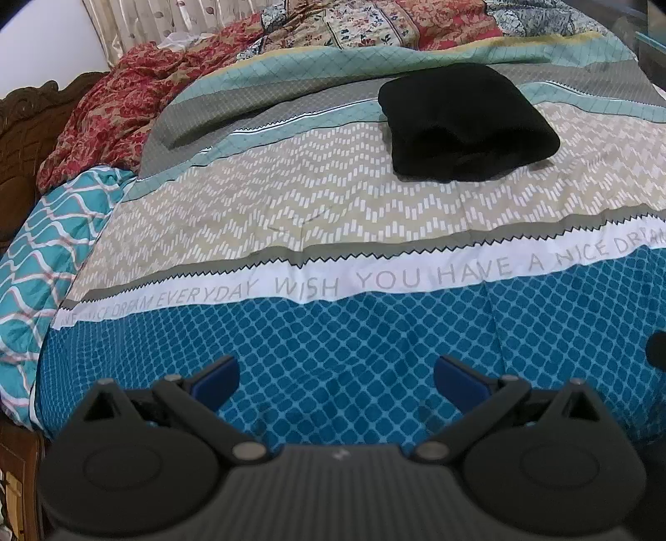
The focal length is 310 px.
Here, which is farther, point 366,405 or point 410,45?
point 410,45

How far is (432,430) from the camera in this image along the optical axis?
0.176m

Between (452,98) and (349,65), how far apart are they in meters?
0.330

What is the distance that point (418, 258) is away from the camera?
0.265 metres

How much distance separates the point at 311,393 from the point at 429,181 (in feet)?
0.837

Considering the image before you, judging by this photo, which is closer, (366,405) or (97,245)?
(366,405)

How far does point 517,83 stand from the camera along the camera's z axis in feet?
1.366

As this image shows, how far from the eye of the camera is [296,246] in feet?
1.000

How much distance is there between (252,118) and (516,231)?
1.904 feet

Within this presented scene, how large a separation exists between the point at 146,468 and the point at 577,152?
469 mm

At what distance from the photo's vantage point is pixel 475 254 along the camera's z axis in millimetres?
252

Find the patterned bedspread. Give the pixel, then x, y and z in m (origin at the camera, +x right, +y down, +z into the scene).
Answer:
(333, 233), at (-0.008, -0.053, 0.304)

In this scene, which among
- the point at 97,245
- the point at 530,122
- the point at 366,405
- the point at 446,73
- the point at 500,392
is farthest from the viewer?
the point at 97,245

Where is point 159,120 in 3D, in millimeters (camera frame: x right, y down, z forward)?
(-481, -444, 631)

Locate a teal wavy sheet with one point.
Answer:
[46,250]

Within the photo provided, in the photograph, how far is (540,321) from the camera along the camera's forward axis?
0.197 m

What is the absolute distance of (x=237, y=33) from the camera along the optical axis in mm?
660

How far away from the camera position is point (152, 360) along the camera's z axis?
0.833 ft

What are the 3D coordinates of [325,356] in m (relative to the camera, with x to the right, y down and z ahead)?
(-0.012, 0.051, 0.229)
